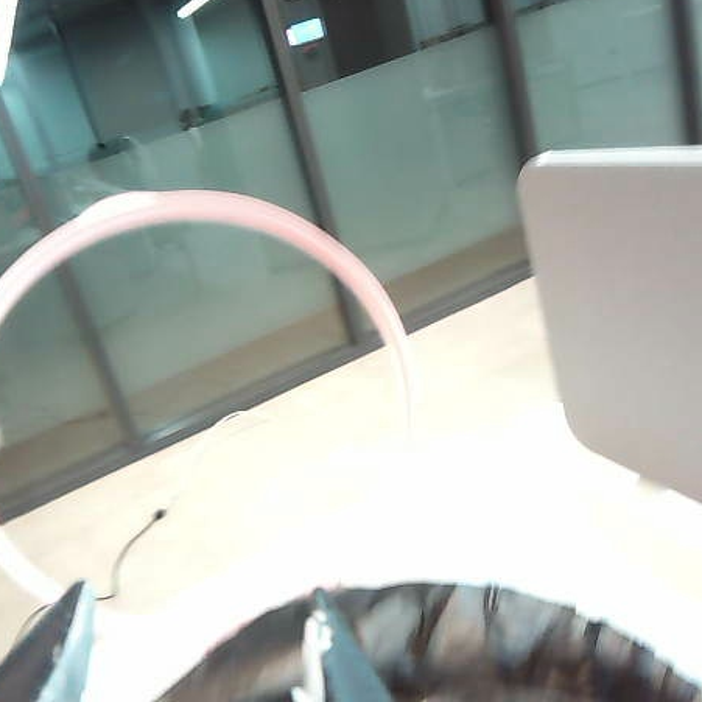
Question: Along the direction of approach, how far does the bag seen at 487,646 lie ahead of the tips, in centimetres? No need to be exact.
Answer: 11cm

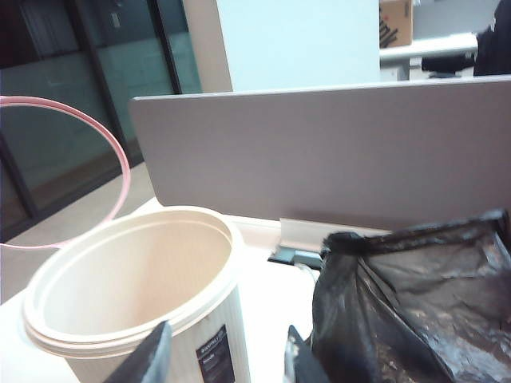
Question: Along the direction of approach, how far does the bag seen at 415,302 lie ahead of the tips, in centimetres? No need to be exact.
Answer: 17cm

